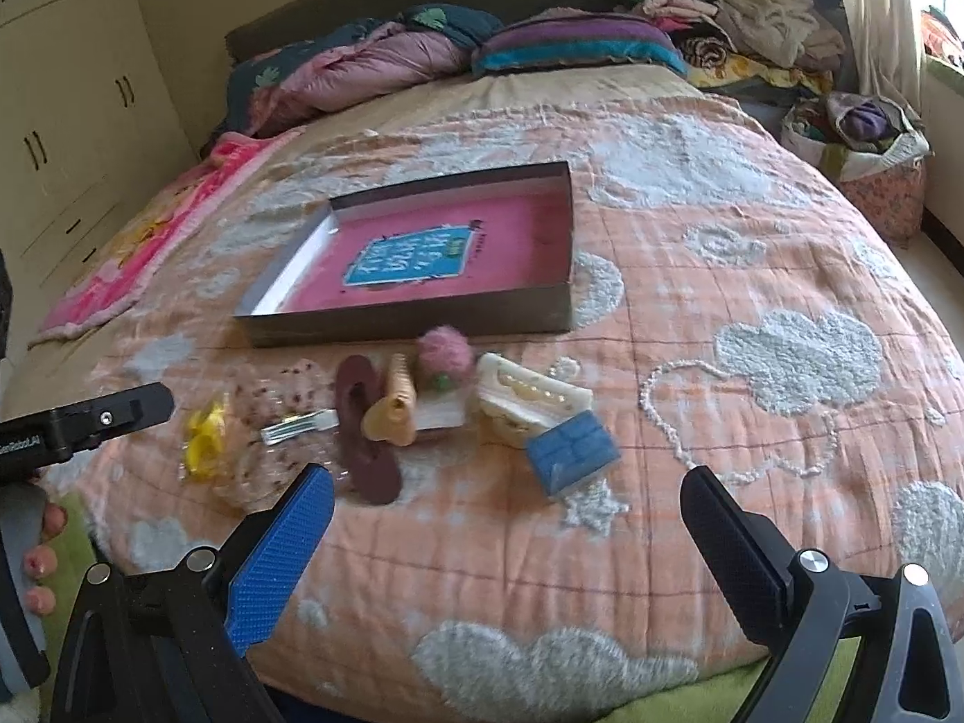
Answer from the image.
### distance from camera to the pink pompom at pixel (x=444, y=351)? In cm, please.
27.2 centimeters

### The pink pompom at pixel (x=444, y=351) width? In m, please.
0.036 meters

